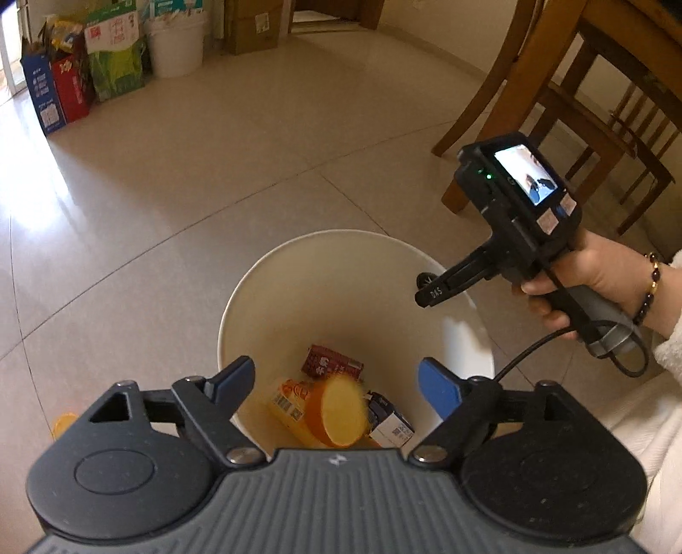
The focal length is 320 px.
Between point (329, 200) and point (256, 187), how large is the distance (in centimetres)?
16.9

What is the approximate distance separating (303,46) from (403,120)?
84.5 cm

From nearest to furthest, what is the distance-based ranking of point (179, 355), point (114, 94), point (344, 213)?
point (179, 355), point (344, 213), point (114, 94)

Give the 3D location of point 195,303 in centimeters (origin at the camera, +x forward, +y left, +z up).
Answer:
(51.8, 24.4, -1.7)

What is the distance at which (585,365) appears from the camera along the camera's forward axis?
61.0 cm

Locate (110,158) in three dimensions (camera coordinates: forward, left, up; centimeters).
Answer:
(66.6, 62.9, 37.4)

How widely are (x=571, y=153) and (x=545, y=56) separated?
1.41 m

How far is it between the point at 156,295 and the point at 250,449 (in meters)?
0.54

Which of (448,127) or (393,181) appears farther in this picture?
(448,127)

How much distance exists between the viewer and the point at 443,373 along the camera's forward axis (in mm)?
113

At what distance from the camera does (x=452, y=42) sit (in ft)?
5.37

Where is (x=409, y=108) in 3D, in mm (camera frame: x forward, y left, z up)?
(1032, -275, 689)

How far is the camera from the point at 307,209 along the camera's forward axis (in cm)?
66.5

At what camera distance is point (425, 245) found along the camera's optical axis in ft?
2.22

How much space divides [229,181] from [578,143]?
2.15 m

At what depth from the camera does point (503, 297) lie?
63.5 cm

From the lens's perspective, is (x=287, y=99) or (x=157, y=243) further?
(x=287, y=99)

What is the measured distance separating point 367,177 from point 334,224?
0.19 m

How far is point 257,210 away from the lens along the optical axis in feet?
2.11

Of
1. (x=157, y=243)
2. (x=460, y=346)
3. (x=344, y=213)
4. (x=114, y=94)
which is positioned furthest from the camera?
(x=114, y=94)

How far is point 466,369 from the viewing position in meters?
0.30

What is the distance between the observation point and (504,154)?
0.597 feet

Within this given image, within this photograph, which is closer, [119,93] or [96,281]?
[96,281]
